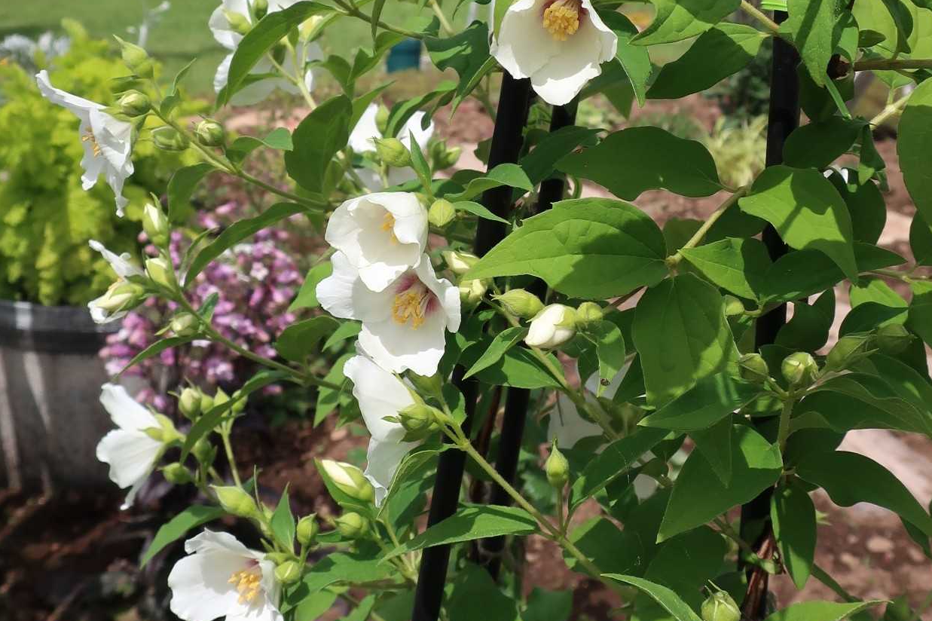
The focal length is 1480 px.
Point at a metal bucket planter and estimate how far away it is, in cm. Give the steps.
Pixel: (35, 392)
Opposite edges: (9, 301), (59, 488)
Size in pixels = √((59 − 9)² + (488 − 301)²) = 194 px
Physical size ≈ 25.7 cm
Depth = focal length × physical size ÷ size in pixels = 1480 × 25.7 ÷ 194 = 196.1 cm
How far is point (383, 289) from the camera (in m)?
1.11
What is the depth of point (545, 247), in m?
1.06
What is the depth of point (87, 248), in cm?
192.3
